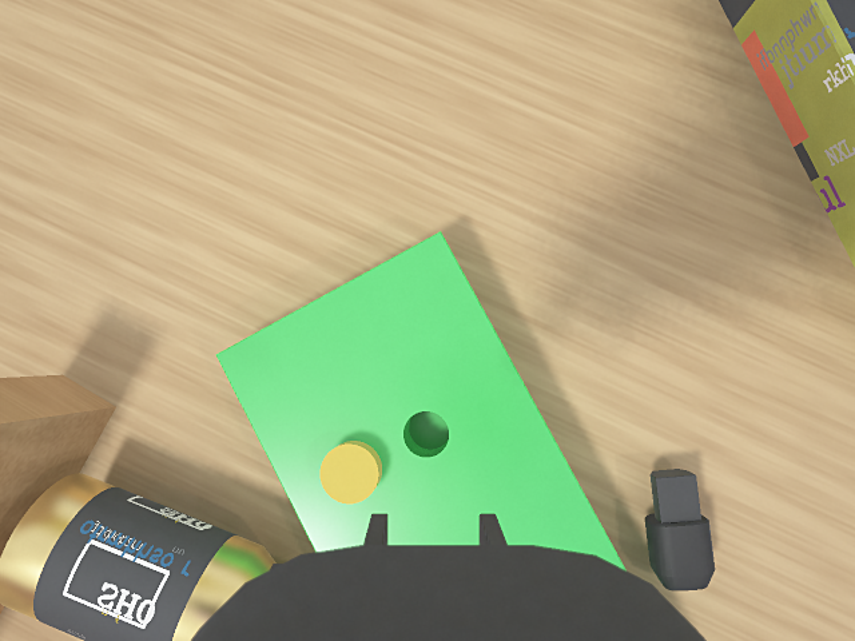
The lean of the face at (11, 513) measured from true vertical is 0°.
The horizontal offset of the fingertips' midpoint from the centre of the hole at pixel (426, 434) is 1.5 cm.
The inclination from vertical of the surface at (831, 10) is 90°.
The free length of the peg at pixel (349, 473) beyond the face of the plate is 0.9 cm.
